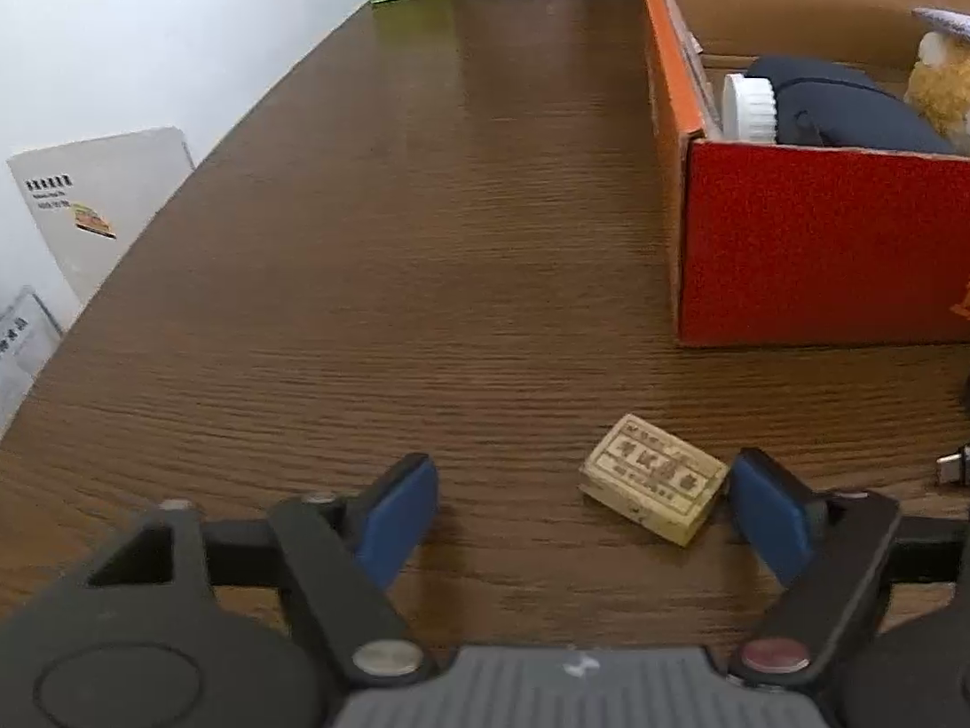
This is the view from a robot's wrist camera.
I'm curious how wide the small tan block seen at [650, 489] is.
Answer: 3.3 cm
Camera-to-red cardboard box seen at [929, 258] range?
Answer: 16.9 cm
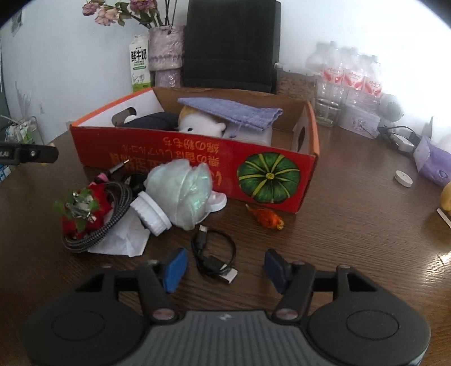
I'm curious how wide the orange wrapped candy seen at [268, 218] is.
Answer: 1.7 cm
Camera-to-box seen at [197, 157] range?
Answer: 20.0 cm
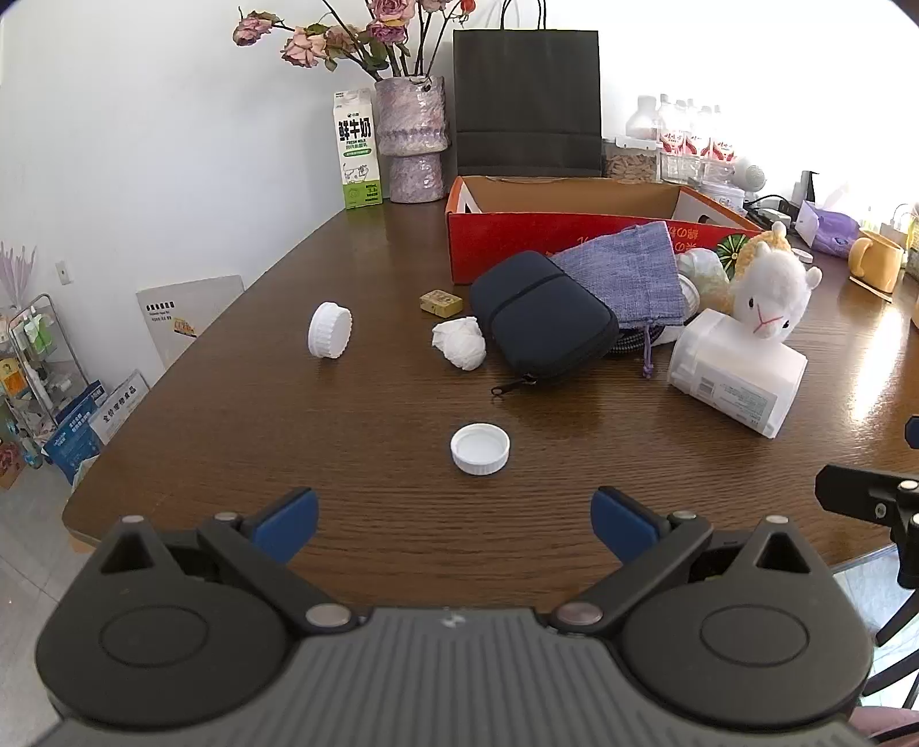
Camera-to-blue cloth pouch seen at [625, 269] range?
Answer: 28.8 cm
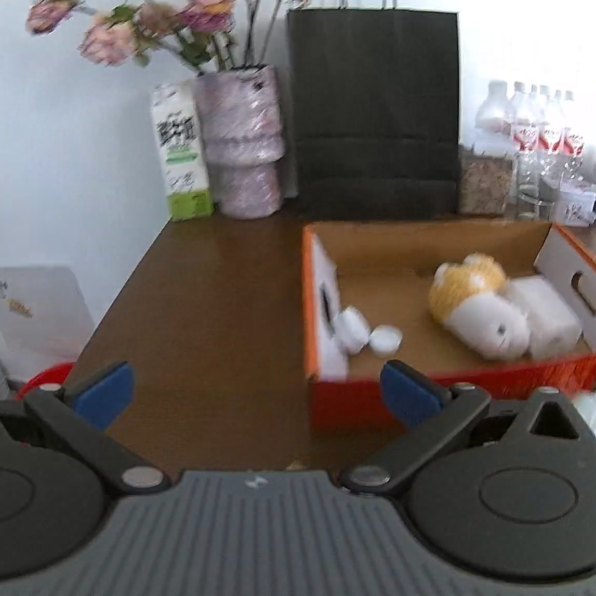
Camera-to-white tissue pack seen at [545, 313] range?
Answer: 29.6 cm
